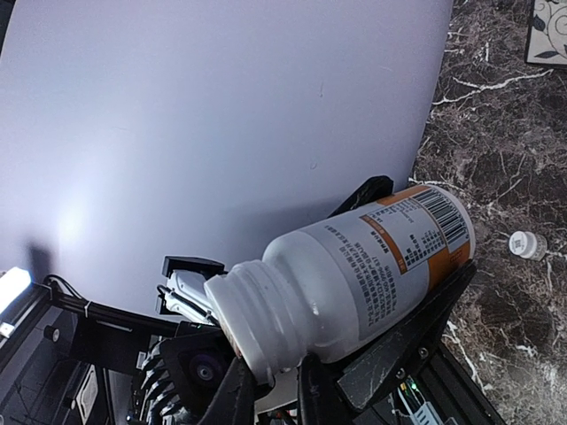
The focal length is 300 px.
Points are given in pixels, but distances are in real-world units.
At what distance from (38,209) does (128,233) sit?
0.782ft

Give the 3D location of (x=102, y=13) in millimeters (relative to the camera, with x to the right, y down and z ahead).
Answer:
(-344, -396, 445)

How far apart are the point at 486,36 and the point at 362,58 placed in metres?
0.25

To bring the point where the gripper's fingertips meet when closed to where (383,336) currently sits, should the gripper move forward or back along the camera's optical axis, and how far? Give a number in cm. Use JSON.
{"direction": "forward", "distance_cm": 2.1}

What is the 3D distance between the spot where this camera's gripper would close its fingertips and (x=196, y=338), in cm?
4.0

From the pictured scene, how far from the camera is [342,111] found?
22.20 inches

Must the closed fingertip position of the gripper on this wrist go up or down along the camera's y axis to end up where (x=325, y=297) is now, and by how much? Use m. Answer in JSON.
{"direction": "up", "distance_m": 0.024}

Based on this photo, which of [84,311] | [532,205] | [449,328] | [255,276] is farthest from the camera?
[84,311]

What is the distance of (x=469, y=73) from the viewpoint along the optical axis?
1.362ft

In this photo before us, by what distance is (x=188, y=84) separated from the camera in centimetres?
51.8

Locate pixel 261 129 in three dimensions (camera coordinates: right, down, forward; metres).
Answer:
(-0.026, -0.158, 0.560)

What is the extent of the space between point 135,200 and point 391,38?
62.4cm

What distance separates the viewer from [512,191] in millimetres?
314

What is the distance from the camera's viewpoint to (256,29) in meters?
0.50

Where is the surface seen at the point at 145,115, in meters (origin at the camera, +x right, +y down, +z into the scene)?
(-0.249, -0.187, 0.525)

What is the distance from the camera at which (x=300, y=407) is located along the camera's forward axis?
0.07m

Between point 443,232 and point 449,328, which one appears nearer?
point 443,232

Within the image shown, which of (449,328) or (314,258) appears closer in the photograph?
(314,258)

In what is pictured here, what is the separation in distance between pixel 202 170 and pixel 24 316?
0.50 m

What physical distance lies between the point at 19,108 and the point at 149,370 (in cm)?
69.1

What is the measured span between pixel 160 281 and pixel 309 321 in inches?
24.04

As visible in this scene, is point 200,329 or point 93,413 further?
point 93,413

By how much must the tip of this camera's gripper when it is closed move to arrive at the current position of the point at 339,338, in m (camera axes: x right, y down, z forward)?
(0.021, -0.010, 0.002)

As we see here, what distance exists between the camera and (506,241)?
311mm

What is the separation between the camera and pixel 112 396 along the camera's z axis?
14.433 ft

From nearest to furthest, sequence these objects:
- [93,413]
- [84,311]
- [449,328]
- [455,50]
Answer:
[449,328]
[455,50]
[84,311]
[93,413]

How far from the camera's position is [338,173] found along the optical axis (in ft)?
1.98
